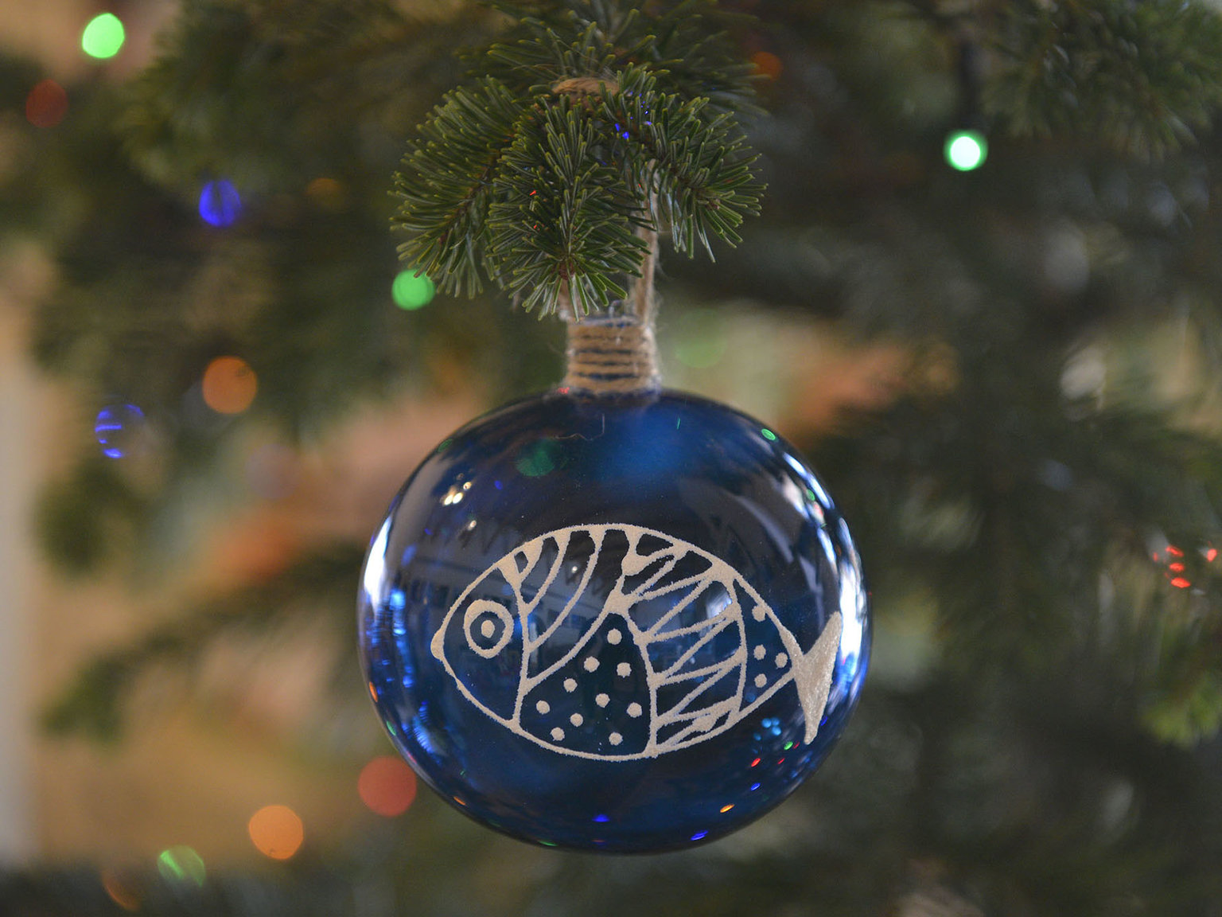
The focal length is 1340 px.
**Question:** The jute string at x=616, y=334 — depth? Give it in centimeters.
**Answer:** 23.5 cm

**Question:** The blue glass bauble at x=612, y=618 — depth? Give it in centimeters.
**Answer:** 20.9 cm

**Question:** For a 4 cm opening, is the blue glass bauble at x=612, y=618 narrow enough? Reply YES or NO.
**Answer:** NO

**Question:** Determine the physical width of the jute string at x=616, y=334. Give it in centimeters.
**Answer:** 1.6 cm

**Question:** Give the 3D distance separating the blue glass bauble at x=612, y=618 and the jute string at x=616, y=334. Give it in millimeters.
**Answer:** 54 mm

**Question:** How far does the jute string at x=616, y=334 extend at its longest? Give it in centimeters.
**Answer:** 5.6 cm

